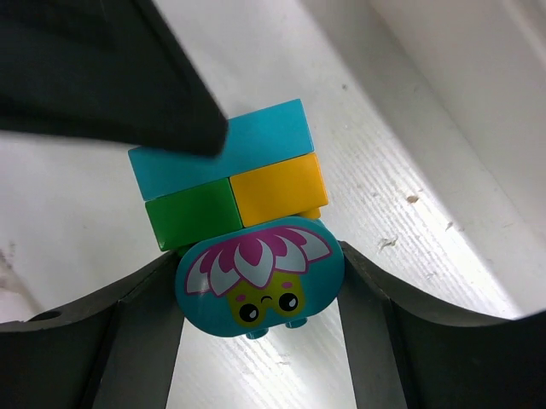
<question>Is it wrong to say that the yellow brick at (283, 189) sits right of the green lego at (194, 215) from the camera's point of view?</question>
<answer>no</answer>
<question>If the yellow brick at (283, 189) is going to bump into the green lego at (194, 215) by moving sideways, it has to move which way in the picture, left or right?</question>
<answer>left</answer>
